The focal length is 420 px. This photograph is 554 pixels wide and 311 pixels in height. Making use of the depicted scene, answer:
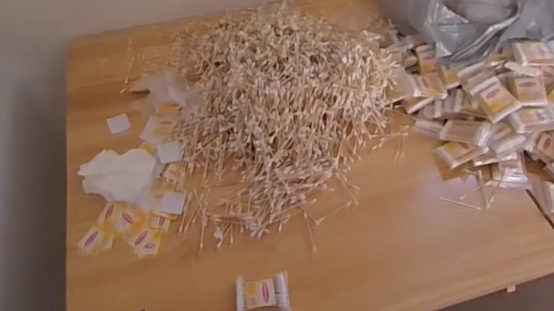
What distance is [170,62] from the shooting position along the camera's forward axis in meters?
0.93

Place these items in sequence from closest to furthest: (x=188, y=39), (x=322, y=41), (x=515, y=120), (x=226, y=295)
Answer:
(x=226, y=295) → (x=515, y=120) → (x=322, y=41) → (x=188, y=39)

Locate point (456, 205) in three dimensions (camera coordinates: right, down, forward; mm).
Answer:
(318, 89, 741)

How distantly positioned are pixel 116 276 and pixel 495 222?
635mm

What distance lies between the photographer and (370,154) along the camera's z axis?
0.80m

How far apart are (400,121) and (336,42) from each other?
0.672ft

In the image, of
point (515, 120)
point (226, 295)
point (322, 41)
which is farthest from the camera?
point (322, 41)

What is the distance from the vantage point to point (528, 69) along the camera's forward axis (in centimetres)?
77.9

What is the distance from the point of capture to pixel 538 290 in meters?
1.18

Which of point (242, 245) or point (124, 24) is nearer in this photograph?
point (242, 245)

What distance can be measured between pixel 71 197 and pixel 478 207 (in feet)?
2.34

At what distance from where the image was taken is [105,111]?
0.85 m

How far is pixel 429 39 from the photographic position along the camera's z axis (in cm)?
83.3

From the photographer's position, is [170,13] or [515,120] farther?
[170,13]

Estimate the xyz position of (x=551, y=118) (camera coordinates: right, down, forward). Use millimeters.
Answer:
(491, -67, 747)

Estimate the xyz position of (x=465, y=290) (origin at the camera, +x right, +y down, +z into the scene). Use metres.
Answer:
(0.296, 0.213, 0.655)

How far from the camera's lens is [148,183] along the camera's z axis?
75.1 cm

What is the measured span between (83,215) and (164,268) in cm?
17.6

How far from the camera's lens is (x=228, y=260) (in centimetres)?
67.5

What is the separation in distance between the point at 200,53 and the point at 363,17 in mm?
404

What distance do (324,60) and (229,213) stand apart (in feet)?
1.13

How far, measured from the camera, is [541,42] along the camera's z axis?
789mm

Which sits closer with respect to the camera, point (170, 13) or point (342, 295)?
point (342, 295)
